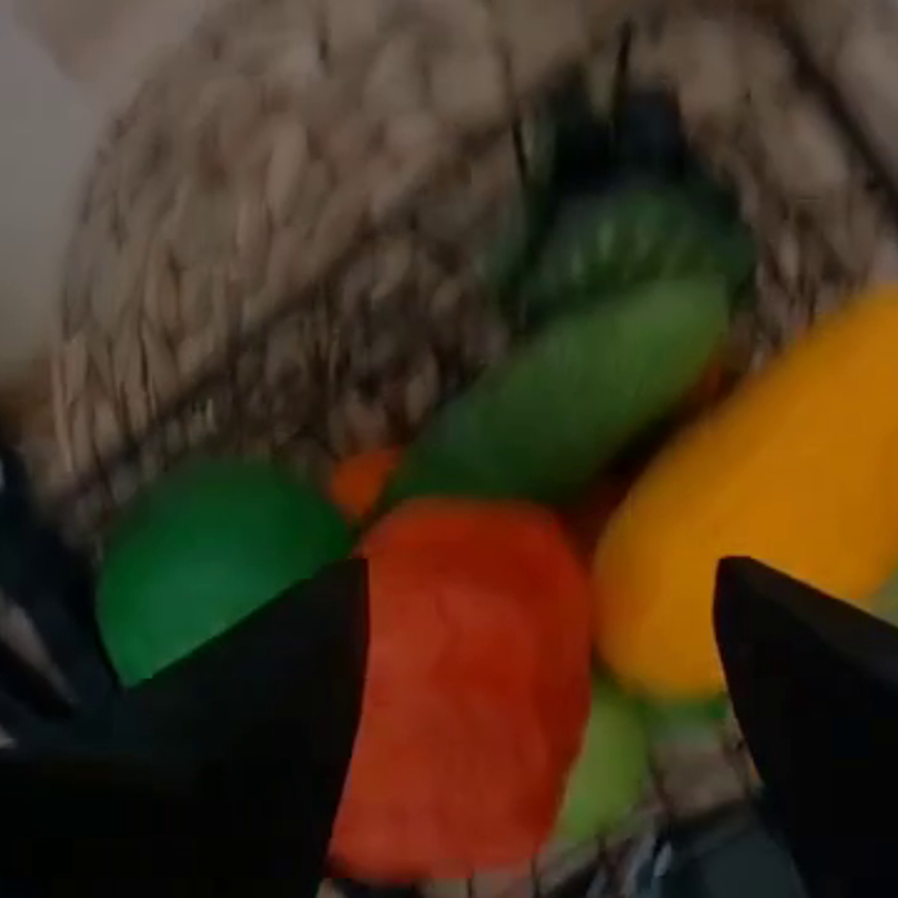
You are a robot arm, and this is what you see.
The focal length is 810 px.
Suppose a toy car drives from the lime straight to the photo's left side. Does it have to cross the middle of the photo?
no
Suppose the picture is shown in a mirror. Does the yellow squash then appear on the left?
yes
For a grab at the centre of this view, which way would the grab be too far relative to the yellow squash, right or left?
left
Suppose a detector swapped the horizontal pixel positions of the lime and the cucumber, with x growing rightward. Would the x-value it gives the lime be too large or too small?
too large
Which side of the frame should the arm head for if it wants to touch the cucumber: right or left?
right
